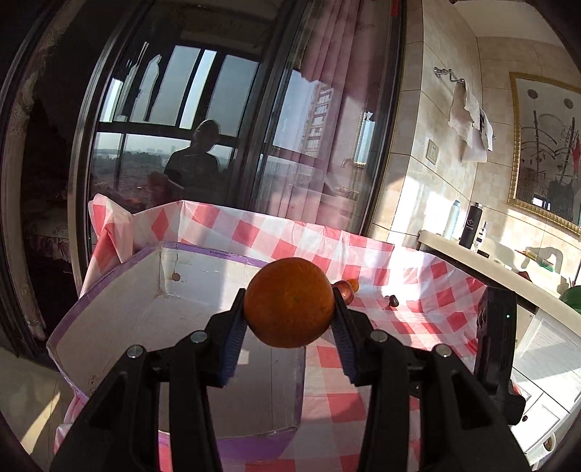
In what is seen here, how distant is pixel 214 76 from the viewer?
54.0 centimetres

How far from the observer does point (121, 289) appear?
0.255 meters

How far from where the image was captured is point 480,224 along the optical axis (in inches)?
35.19

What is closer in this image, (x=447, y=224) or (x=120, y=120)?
(x=120, y=120)

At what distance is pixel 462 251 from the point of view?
2.206 ft

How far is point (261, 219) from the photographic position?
568mm

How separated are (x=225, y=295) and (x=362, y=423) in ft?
1.099

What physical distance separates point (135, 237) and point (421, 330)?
2.251 feet

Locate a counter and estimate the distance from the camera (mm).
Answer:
(469, 256), 641 mm

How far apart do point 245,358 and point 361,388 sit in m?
0.197

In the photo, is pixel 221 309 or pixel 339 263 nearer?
pixel 221 309

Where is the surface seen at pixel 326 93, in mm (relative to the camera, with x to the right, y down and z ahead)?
(138, -545, 706)

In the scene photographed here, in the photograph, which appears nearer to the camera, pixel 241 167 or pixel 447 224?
pixel 241 167

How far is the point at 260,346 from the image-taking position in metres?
0.353

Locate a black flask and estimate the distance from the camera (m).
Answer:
(471, 227), 0.721 m

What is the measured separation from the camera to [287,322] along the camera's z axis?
90 mm

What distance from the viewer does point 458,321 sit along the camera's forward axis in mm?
495

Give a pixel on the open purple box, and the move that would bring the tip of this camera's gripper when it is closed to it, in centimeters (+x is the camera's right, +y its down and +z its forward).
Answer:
(120, 291), offset (-24.7, 4.1, 12.2)

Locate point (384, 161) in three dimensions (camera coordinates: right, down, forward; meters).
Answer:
(0.383, -0.315, 0.809)

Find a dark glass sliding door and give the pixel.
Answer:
[218,145]

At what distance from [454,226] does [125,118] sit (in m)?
1.327
